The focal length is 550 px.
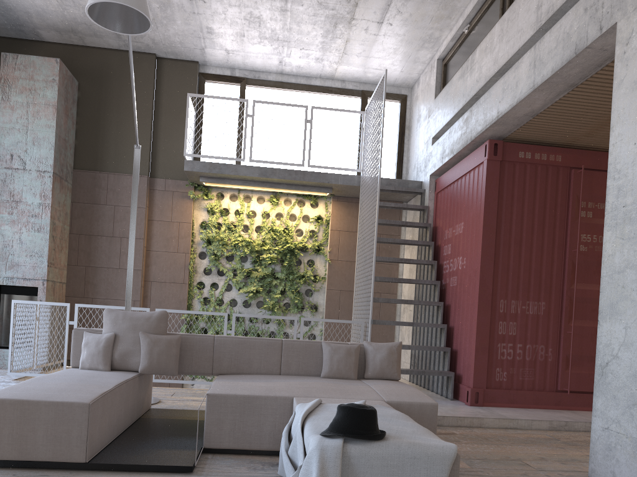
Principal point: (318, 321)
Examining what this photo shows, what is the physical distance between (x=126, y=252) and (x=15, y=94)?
2.67m

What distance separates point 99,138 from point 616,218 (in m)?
7.76

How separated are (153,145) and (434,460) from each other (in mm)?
8064

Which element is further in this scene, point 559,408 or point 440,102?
point 440,102

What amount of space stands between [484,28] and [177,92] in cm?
492

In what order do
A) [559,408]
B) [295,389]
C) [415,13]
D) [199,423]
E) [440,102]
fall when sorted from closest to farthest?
1. [295,389]
2. [199,423]
3. [559,408]
4. [415,13]
5. [440,102]

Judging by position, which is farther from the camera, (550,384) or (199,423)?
(550,384)

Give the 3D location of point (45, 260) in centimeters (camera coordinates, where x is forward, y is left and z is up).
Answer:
(788, 394, 87)

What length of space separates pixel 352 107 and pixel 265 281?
3383mm

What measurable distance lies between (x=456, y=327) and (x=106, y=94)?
6.58 metres

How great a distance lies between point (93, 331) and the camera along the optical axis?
4.85m

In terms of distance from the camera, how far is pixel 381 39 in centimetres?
794

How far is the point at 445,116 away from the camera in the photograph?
762cm

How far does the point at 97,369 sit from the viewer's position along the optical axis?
4.64 meters

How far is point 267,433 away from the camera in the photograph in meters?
3.88

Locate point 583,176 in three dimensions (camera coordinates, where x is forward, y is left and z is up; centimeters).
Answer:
(627, -304, 166)

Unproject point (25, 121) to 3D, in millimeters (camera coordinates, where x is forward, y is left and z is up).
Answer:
(7830, 4201, 2863)

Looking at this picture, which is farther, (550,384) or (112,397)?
(550,384)

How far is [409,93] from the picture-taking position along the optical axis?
9508 mm

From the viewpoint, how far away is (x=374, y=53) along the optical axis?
838 centimetres

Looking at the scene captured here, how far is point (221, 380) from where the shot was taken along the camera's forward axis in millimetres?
4501

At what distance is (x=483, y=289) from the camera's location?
6323 mm

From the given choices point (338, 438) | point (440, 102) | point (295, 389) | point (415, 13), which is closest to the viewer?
point (338, 438)
